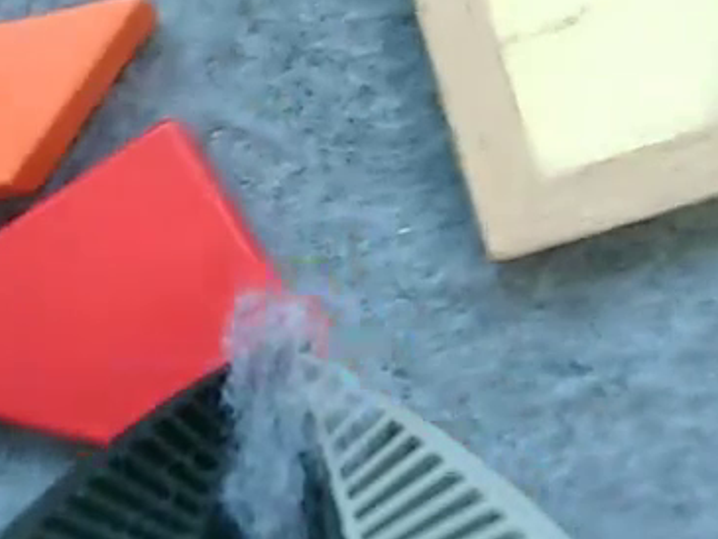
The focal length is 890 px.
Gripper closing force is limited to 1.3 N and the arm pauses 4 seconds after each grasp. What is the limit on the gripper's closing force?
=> 1.3 N
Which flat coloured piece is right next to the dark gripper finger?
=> The red piece is right next to the dark gripper finger.
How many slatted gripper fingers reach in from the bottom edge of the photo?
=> two
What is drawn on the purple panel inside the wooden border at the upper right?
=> The panel inside the wooden border is pale yellow, not purple, and only a faint dark line shows on it.
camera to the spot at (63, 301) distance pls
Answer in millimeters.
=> 128 mm.
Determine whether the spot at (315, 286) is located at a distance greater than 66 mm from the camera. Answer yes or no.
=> Yes.
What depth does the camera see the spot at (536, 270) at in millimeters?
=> 129 mm.
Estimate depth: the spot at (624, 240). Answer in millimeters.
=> 128 mm.
